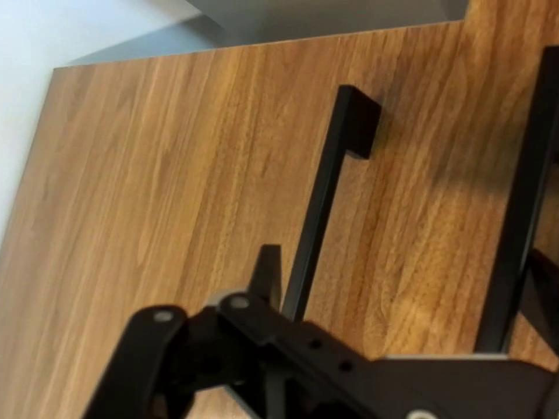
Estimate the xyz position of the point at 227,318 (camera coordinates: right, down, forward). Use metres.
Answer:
(-0.013, 0.028, 0.110)

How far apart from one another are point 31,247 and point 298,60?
16.90 inches

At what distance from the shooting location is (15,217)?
24.07 inches

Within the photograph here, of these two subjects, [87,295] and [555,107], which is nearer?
[555,107]

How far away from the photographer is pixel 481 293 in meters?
0.19

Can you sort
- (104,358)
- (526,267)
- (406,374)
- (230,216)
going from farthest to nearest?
(104,358) → (230,216) → (526,267) → (406,374)

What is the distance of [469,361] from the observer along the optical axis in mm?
92

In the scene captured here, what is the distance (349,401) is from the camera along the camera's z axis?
7.3cm

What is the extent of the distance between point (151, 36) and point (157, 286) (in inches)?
20.94

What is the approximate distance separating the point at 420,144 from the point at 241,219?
0.462 ft

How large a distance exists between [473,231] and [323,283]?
92 millimetres

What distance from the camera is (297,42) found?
1.026ft

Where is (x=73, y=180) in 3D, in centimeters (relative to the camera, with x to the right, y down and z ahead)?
(-23.6, -3.4, 51.5)

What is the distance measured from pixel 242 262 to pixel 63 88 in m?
0.44

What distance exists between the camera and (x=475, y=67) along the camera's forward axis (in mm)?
219

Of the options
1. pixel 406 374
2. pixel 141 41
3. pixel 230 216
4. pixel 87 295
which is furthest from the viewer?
pixel 141 41

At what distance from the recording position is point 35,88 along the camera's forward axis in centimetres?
62.9

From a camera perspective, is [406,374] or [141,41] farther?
[141,41]

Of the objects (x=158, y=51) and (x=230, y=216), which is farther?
(x=158, y=51)

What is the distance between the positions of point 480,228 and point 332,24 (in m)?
0.51

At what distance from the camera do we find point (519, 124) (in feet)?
0.65

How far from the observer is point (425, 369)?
90 mm

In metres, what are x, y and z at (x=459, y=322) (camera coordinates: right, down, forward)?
(0.086, 0.054, 0.198)
